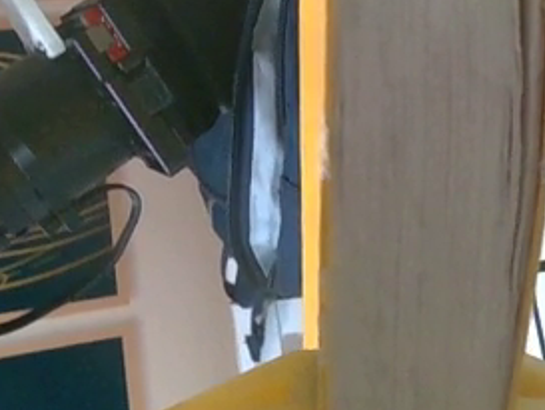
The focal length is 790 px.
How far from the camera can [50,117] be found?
0.962ft

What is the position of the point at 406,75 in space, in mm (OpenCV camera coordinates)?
(9, -9, 55)

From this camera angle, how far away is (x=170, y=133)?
0.973 feet

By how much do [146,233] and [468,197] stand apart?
0.855 m

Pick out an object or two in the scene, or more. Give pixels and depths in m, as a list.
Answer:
- page block (426,57): 0.054 m

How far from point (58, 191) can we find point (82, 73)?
0.143 ft

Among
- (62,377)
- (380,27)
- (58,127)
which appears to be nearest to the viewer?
(380,27)

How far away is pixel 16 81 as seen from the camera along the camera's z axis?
297 mm

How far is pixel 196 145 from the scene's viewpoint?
33.7cm

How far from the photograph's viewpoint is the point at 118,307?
88.6cm

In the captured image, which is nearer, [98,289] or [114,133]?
[114,133]

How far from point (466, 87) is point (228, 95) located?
255 mm

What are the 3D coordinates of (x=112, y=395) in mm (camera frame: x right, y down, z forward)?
(-161, 193, 875)

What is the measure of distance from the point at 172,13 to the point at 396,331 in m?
0.258

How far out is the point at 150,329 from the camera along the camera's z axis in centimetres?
88.7

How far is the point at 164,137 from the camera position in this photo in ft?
0.970

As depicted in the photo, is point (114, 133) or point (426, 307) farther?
point (114, 133)

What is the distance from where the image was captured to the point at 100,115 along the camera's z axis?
295mm
